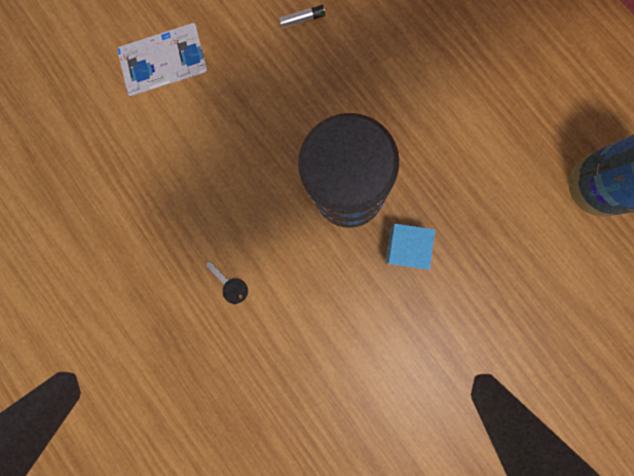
Prompt: Report the depth value at the key near x=230, y=286. Answer in a sentence.
Response: The key near x=230, y=286 lies at roughly 36.7 centimetres from the camera.

Prompt: How far from the camera would you say the battery near x=302, y=16 is? Answer in a sentence.
Response: The battery near x=302, y=16 sits 37.1 centimetres from the camera.

Prompt: Give me the depth of the card near x=161, y=60. Answer in a sentence.
Response: In camera coordinates, the card near x=161, y=60 has a depth of 39.1 centimetres.

Prompt: What's the depth of the block near x=410, y=247 in this frame? Answer in a sentence.
Response: From the look of it, the block near x=410, y=247 is 32.3 centimetres from the camera.

Prompt: How far into the scene is the can near x=348, y=168, counting from the camera? Answer in a sentence.
Response: From the lens, the can near x=348, y=168 is about 24.4 centimetres away.

Prompt: At what distance from the camera does the point at x=256, y=62 appear? Answer in a sentence.
Response: The point at x=256, y=62 is at a depth of 38.2 centimetres.

Prompt: Estimate how far from the lens the point at x=384, y=215 is. Answer in a sentence.
Response: The range from the camera to the point at x=384, y=215 is 36.1 centimetres.

